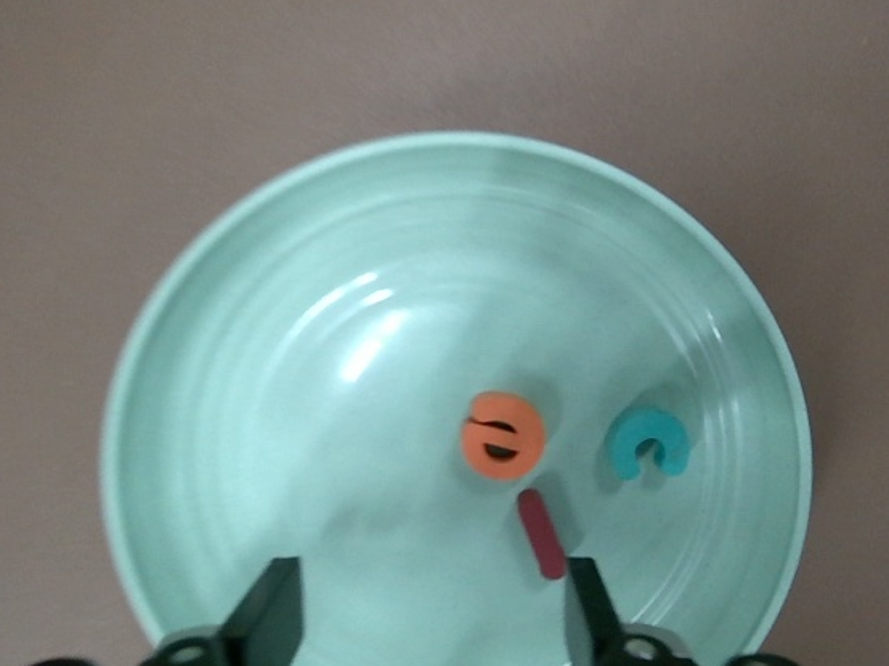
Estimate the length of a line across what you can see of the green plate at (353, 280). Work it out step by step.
Actual size ≈ 19.3 cm
Opposite edges: (103, 430), (807, 430)
Size in the image = 807 − 103 = 704 px
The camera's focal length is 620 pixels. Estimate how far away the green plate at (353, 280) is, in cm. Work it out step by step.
Depth = focal length × actual size / size in the image = 620 × 19.3 / 704 = 17.0 cm
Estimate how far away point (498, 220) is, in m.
0.175
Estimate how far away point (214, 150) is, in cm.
18.4
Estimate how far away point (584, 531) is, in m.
0.193
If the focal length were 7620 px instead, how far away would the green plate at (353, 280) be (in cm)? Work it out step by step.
Depth = focal length × actual size / size in the image = 7620 × 19.3 / 704 = 208.9 cm
